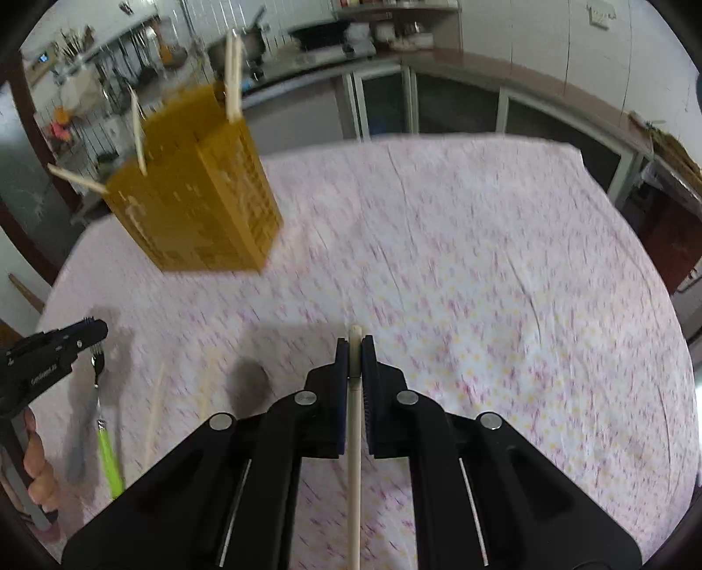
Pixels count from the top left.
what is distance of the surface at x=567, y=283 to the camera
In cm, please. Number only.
18.1
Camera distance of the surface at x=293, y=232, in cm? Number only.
26.9
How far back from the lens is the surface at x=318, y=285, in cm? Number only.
22.4
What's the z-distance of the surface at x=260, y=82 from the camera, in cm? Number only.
77.4
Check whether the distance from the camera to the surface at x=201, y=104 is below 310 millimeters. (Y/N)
Y.
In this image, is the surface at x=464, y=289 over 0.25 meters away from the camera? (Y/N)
N.
